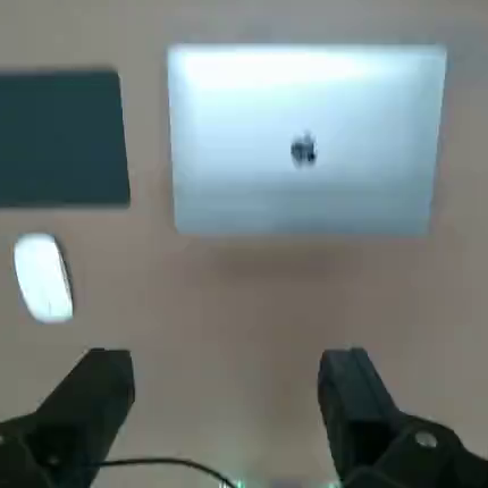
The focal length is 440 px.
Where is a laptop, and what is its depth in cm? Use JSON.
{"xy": [297, 139], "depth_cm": 50.2}
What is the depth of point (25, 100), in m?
0.51
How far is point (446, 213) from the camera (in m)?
0.53
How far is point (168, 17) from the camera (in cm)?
47.9
